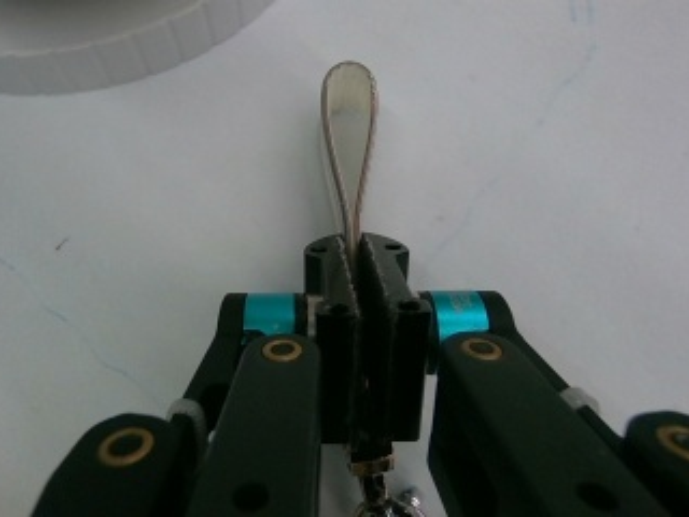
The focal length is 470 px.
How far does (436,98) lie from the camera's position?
5.25 inches

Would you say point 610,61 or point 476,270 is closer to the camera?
point 476,270

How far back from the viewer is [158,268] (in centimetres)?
11.1

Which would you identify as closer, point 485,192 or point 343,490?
point 343,490

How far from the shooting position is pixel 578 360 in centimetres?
11.7

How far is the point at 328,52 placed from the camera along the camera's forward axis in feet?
0.439

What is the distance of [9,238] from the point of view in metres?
0.109

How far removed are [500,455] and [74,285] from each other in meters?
0.100

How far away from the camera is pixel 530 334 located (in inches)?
4.62

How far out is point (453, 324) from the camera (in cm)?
8.2

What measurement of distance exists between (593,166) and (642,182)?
1.4cm

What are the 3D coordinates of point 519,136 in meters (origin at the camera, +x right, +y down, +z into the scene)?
(0.048, -0.033, 0.133)

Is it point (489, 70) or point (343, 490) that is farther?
point (489, 70)

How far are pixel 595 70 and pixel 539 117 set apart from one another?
0.081 ft

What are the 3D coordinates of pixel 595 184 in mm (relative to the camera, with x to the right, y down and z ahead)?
(67, -20, 131)

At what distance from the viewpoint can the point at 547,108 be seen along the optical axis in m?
0.136

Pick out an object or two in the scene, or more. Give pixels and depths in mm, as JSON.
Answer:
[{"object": "thin pale flat handle", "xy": [349, 130], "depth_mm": 121}]

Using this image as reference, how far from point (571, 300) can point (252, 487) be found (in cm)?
10.0
